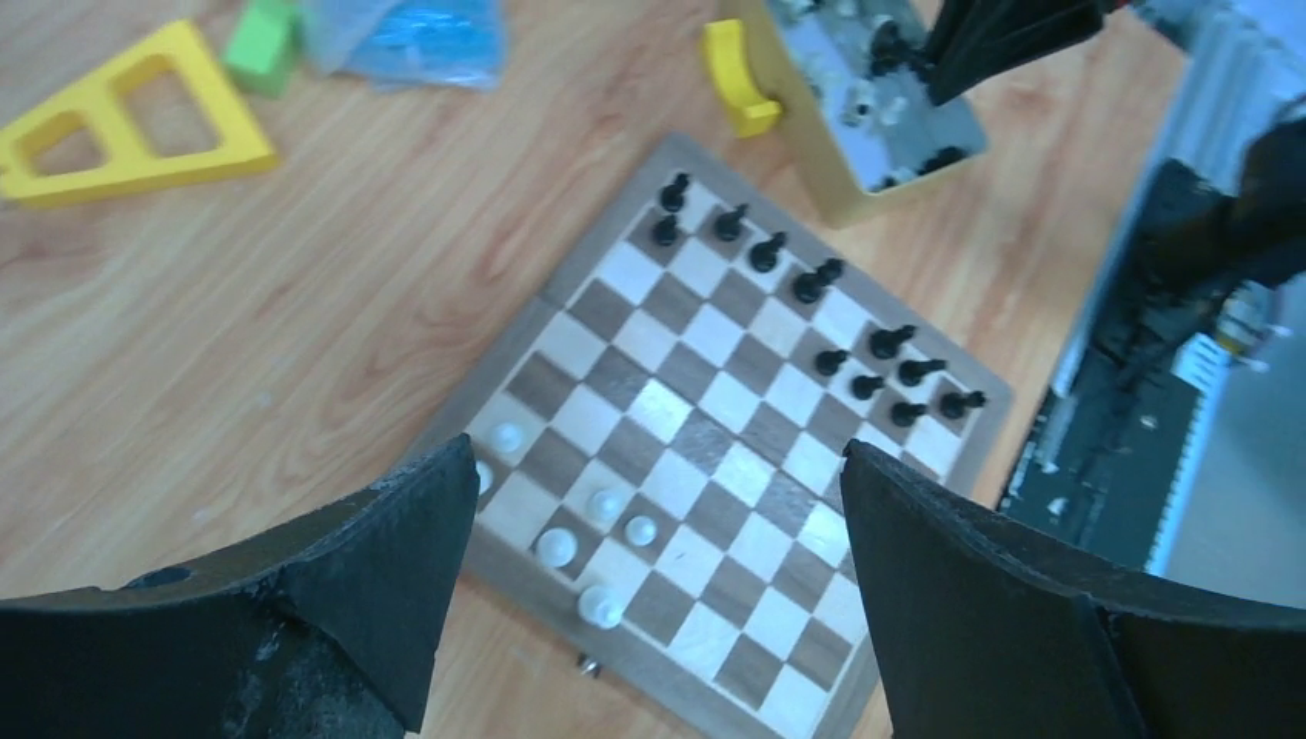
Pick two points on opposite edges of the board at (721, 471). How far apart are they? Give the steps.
Physical size: about 28.6 cm
Edges: (582, 651), (871, 279)
Size in pixels = sqrt((871 - 582)^2 + (651 - 279)^2) = 471 px
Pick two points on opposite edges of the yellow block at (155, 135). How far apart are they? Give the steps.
Physical size: about 11.4 cm
Edges: (43, 205), (232, 88)
Size in pixels = sqrt((232 - 43)^2 + (205 - 88)^2) = 222 px
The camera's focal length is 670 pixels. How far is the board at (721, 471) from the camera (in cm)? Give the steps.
Depth = focal length * physical size / size in pixels = 670 * 28.6 / 471 = 40.7 cm
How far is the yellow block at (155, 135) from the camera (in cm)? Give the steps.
Depth = focal length * physical size / size in pixels = 670 * 11.4 / 222 = 34.4 cm
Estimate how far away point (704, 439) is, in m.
0.385
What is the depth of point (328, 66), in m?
0.393
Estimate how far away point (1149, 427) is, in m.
0.489
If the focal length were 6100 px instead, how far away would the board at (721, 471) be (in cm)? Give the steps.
Depth = focal length * physical size / size in pixels = 6100 * 28.6 / 471 = 370.4 cm
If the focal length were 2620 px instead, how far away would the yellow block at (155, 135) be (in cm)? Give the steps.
Depth = focal length * physical size / size in pixels = 2620 * 11.4 / 222 = 134.5 cm
